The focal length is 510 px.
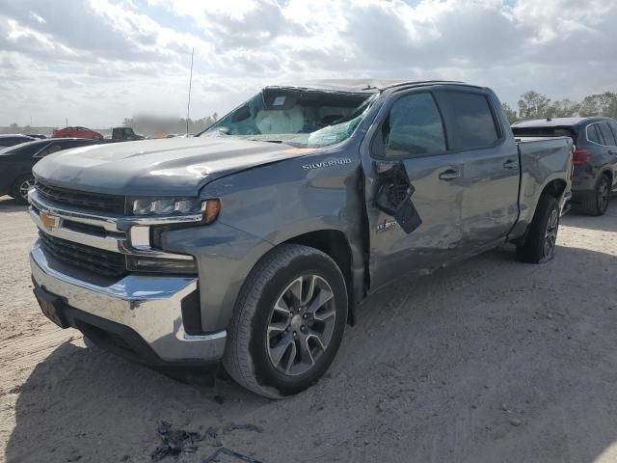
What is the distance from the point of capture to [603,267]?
5727 mm

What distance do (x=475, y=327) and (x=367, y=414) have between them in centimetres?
157

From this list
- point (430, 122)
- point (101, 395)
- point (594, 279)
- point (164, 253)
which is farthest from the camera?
point (594, 279)

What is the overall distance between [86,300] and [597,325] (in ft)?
12.5

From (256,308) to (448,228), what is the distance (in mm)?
1977

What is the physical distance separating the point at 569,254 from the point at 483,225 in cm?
245

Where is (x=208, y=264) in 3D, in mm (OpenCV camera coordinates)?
(-488, 163, 2516)

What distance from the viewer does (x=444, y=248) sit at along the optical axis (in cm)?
411

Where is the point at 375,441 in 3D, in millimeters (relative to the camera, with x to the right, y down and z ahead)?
(350, 1094, 2684)

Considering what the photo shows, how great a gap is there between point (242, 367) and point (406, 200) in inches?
61.4

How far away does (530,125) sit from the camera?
8.88 meters

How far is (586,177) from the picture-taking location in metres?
8.60

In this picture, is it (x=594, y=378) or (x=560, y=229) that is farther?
(x=560, y=229)

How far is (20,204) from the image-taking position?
1077 centimetres

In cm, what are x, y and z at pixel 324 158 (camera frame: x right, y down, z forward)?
(10, -44, 310)

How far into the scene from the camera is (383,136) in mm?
3508

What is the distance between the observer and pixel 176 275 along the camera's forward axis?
2.51 m

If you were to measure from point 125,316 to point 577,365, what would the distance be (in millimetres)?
2933

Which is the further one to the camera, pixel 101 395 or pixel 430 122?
pixel 430 122

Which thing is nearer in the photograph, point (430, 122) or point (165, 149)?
point (165, 149)

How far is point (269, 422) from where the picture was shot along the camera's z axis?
2.84 m

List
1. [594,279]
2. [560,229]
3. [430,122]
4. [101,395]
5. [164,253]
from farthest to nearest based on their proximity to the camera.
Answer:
1. [560,229]
2. [594,279]
3. [430,122]
4. [101,395]
5. [164,253]

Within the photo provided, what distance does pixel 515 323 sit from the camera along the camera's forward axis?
4.18 meters
